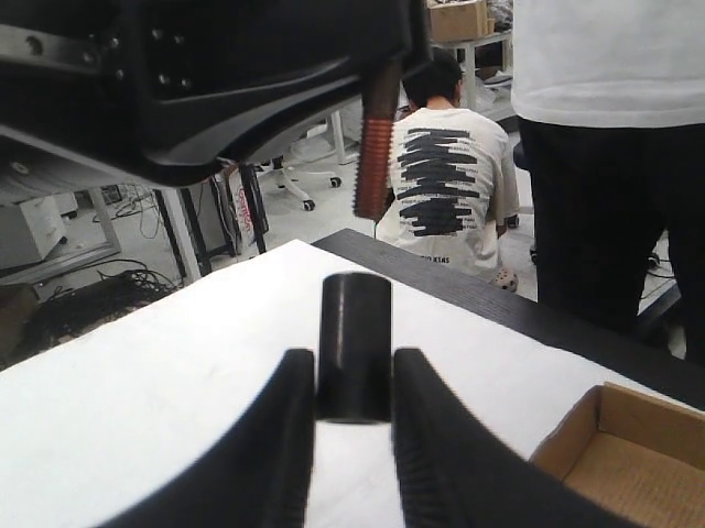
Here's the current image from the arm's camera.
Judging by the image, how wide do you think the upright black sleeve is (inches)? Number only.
0.6
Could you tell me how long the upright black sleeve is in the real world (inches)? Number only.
1.3
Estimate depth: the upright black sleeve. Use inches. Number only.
4.5
